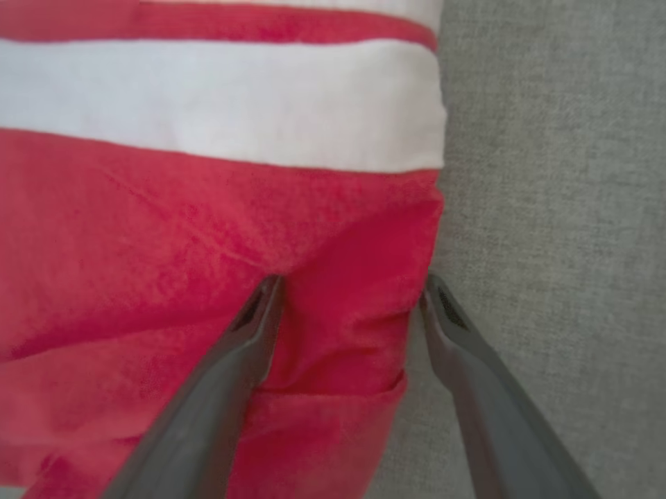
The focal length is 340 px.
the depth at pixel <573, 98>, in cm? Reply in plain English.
The range from the camera to pixel <573, 98> is 8.1 centimetres.
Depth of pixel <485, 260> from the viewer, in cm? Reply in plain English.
Measured from the camera, pixel <485, 260> is 8.9 centimetres away.
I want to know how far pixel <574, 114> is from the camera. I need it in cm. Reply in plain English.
In camera coordinates, pixel <574, 114> has a depth of 8.1 centimetres.
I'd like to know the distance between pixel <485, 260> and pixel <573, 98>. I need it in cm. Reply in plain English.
Going straight from pixel <485, 260> to pixel <573, 98> covers 4.7 centimetres.
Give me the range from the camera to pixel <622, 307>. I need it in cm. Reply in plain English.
In this image, the depth of pixel <622, 307> is roughly 7.9 centimetres.
